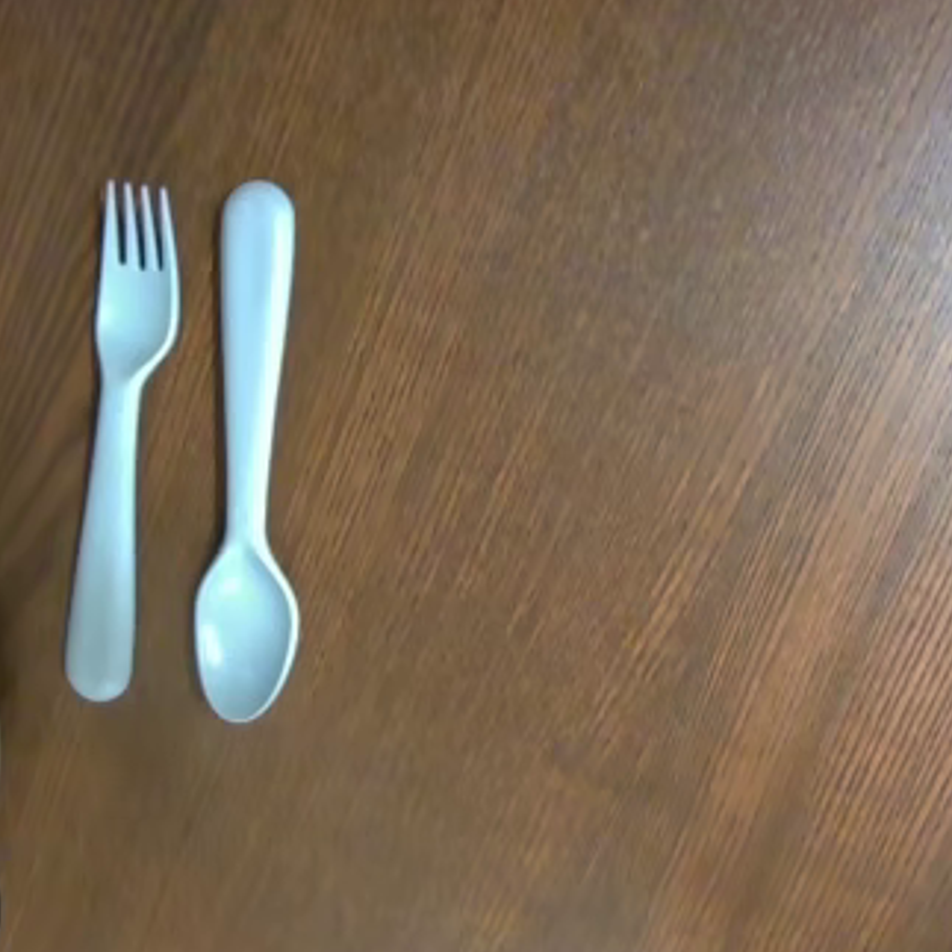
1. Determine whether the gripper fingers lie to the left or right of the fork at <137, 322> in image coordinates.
right
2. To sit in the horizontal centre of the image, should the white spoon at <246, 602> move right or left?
right
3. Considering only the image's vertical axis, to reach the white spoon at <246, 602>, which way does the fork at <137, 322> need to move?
down
